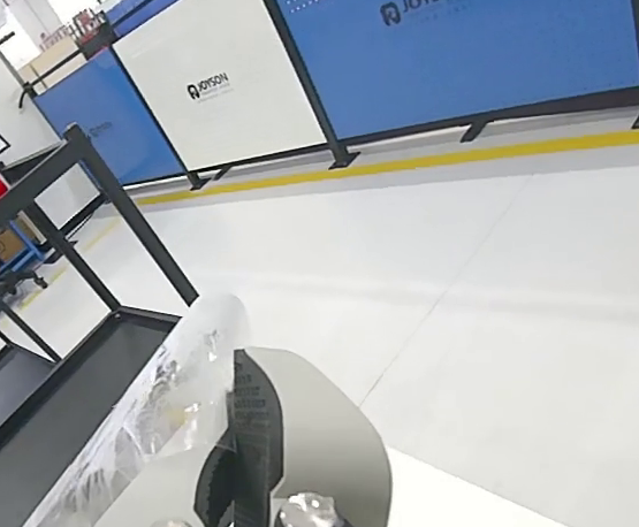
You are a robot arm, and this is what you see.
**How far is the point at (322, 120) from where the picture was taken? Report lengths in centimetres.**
~293.0 cm.

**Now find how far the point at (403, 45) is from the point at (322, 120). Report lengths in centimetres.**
~57.4 cm.

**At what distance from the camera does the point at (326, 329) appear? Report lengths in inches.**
~77.6 in.

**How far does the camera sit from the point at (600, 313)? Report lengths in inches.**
~60.5 in.

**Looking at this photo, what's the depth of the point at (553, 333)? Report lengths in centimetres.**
~154.2 cm.

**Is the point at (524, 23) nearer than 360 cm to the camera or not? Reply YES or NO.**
YES.

